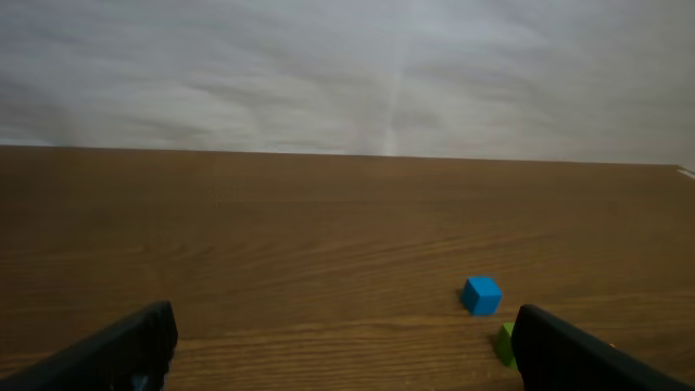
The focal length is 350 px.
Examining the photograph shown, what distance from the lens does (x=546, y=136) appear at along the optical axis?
2.445 ft

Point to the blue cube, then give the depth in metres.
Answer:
(483, 293), 0.341 metres

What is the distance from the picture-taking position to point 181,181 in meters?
0.51

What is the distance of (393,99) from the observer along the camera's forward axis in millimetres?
634

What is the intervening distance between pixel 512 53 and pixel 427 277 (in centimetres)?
47.6

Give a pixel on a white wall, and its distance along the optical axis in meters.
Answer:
(348, 65), 0.586 meters

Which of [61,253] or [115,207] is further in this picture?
[115,207]

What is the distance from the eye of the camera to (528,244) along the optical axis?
1.561 ft

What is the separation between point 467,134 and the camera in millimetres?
703

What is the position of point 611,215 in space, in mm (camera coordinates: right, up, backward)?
(458, -32, -586)

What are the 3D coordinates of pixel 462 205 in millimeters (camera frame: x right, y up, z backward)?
(192, -15, -551)

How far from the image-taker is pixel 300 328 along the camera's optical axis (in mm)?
311

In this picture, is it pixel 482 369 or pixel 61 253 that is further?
pixel 61 253

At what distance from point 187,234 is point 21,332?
16.4 centimetres

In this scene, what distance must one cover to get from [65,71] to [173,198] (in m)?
0.26

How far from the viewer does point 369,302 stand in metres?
0.35

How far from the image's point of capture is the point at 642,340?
1.145ft

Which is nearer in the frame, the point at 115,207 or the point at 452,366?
the point at 452,366
